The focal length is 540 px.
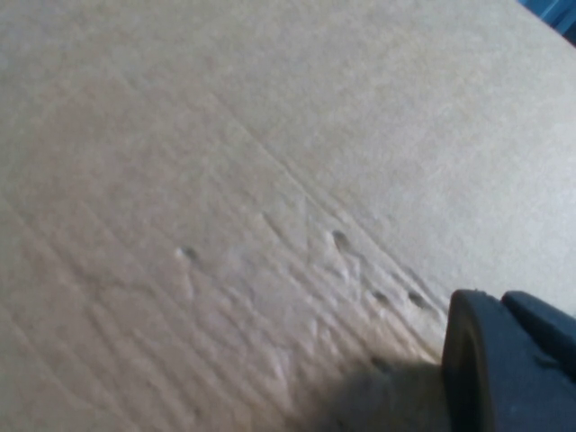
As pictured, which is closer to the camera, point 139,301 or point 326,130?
point 139,301

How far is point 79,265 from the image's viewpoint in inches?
5.34

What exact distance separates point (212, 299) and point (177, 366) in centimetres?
2.0

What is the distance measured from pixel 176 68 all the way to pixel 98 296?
0.278 feet

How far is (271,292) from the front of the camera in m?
0.150

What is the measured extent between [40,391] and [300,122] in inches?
4.54

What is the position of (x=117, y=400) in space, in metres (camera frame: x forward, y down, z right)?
(0.123, 0.039, -0.037)

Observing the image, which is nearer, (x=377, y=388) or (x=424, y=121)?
(x=377, y=388)

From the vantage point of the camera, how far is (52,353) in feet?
0.404

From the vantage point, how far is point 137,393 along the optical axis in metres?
0.125

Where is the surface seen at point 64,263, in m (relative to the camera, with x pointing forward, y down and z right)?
(0.135, 0.010, -0.053)

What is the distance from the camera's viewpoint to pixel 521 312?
10.8 centimetres

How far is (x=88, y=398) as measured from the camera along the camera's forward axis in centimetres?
12.1

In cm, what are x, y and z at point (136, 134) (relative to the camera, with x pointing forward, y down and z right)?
(16.2, -2.6, -4.3)

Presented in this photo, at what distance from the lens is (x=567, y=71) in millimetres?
263

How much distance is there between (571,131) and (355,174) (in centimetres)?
11.7

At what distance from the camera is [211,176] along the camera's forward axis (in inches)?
6.43

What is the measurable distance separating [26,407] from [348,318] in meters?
0.083

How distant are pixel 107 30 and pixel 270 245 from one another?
9.1 cm

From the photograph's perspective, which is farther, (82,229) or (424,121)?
(424,121)

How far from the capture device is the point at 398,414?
0.477 feet
